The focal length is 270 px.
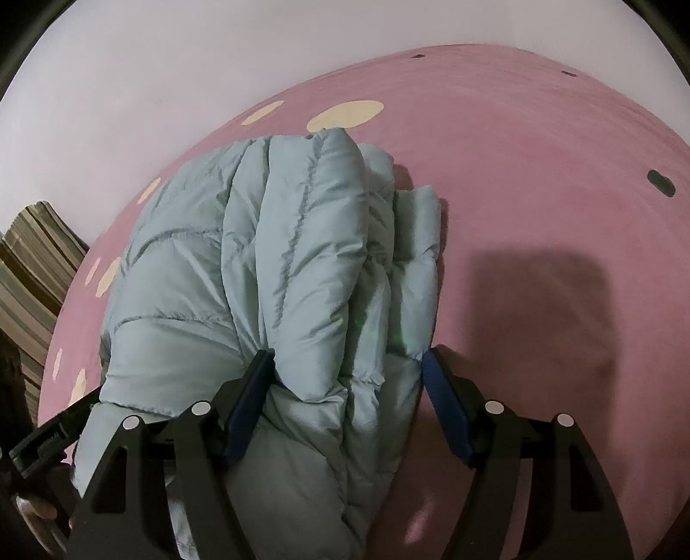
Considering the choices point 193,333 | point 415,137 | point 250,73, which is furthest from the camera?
point 250,73

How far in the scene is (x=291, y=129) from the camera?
34.4cm

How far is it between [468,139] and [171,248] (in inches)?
9.53

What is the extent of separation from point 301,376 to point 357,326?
0.030 m

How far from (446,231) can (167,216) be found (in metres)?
0.182

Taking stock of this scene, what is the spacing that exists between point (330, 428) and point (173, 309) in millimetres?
96

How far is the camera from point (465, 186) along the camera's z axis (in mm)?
161

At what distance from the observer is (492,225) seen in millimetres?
136

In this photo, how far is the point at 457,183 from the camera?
16.5 centimetres

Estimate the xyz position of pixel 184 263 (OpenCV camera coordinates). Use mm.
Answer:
(-89, -10, 128)

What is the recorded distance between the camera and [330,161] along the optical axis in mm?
114

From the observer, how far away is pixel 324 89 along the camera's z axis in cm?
44.0

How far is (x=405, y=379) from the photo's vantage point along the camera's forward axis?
3.99 inches

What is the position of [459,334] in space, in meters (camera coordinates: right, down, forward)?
(0.052, 0.024, 0.110)

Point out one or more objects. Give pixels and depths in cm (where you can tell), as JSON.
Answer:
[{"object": "jacket", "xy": [267, 267], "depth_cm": 11.4}, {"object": "striped fabric", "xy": [33, 267]}, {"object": "pale wall", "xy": [171, 63]}]

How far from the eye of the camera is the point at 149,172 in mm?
661

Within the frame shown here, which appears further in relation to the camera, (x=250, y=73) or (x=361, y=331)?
(x=250, y=73)

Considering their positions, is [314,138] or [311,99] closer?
[314,138]
